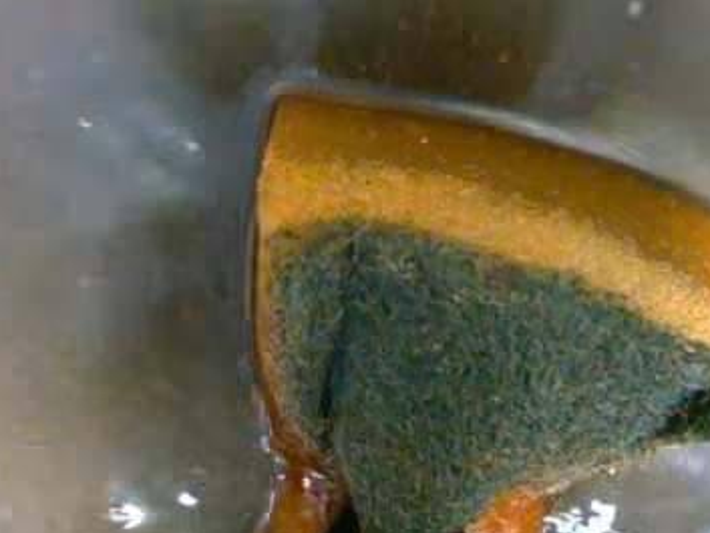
### From the camera's point of view, how much farther is the point at 41,431 than the point at 646,23, in mm?
Approximately 21mm

### What's the camera depth reading for the point at 196,525, in mm?
Approximately 113mm

### camera to the point at 21,147 distance pls
Measure in mm.
Approximately 84mm

### Depth estimate for the yellow-and-green sponge at 499,336, please. Measure in mm.
Approximately 80mm

